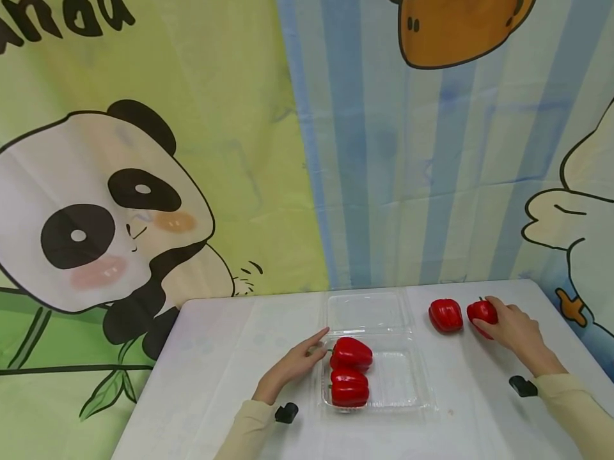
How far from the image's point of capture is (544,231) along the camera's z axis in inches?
27.24

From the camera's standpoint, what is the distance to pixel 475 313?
65.1 cm

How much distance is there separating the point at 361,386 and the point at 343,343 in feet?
0.318

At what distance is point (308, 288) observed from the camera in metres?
0.863

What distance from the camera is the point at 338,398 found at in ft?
1.905

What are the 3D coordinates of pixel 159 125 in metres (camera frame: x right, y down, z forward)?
(-0.266, -0.210, 0.552)

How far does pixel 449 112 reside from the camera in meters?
0.525

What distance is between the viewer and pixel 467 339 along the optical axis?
2.231ft

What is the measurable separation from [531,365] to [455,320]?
0.644ft

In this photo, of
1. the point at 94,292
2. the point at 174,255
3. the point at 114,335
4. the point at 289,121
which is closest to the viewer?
the point at 289,121

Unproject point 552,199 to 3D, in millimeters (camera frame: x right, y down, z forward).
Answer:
(545, -75, 646)

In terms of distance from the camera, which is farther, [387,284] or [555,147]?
[387,284]

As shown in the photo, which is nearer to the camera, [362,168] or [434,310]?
[362,168]

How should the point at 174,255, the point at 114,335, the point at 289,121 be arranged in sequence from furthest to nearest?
1. the point at 174,255
2. the point at 114,335
3. the point at 289,121

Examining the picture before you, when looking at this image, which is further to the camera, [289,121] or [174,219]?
[174,219]

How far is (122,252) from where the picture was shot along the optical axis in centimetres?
64.6

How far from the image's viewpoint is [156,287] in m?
0.771

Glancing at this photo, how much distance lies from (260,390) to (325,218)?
1.318 ft

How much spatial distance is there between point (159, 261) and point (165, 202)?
203 mm

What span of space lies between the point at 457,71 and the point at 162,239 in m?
0.733

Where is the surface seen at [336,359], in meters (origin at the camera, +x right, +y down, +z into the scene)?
(0.064, 0.309, 0.640)

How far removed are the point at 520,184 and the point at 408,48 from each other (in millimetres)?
407

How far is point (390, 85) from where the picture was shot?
48.8 cm
